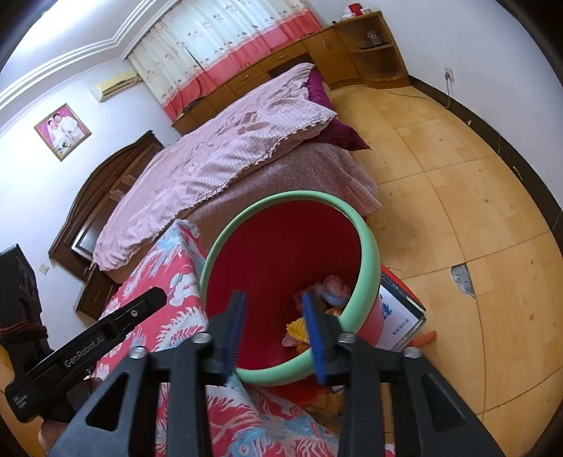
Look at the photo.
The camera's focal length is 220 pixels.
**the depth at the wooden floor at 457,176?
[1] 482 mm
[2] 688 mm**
2

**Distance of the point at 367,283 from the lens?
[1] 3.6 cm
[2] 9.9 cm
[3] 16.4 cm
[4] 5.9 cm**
3

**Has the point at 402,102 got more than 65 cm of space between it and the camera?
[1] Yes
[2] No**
1

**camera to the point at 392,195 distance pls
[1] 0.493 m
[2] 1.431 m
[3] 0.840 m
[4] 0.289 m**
3

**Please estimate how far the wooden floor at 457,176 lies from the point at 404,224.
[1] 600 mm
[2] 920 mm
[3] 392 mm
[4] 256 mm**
3

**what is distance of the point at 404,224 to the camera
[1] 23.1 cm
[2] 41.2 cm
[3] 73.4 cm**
3

